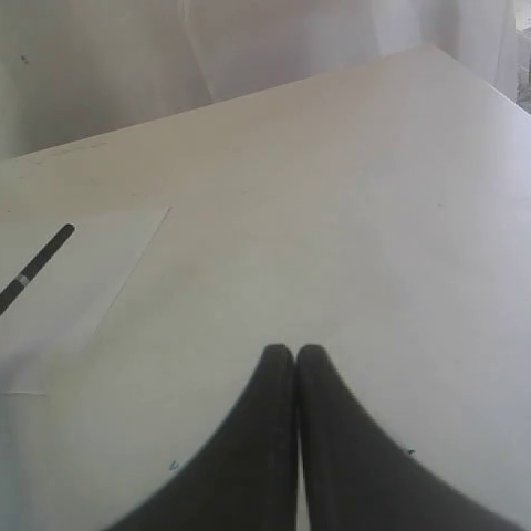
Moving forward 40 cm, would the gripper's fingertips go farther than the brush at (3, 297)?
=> Yes.
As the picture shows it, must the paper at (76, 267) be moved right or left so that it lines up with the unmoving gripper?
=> Right.
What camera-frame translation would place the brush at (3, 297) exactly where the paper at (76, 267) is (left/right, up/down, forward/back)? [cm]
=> Right by 1.5 cm / up by 1.6 cm / forward by 9.0 cm.
